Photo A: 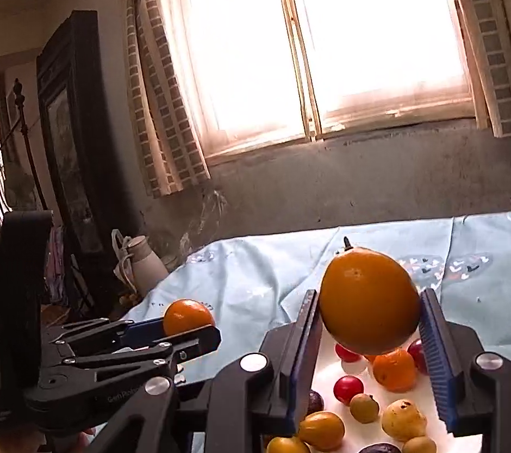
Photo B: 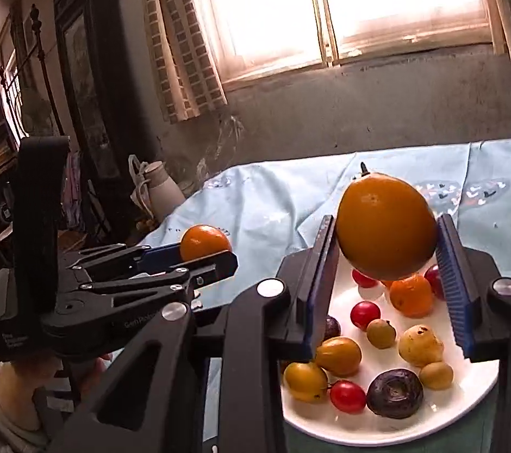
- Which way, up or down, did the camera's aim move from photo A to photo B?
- Down
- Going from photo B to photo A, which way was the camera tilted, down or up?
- Up
